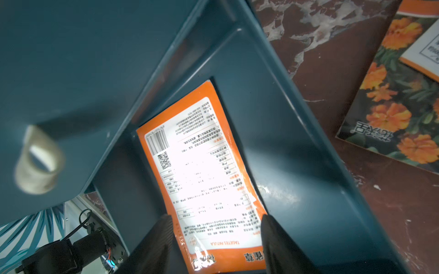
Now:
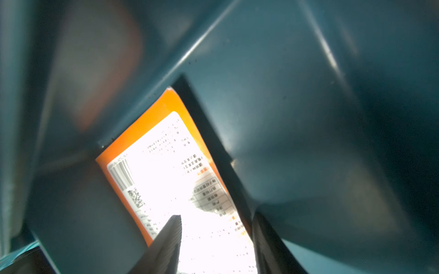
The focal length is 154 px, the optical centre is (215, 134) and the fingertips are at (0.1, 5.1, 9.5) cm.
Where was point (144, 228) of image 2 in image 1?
[164, 187]
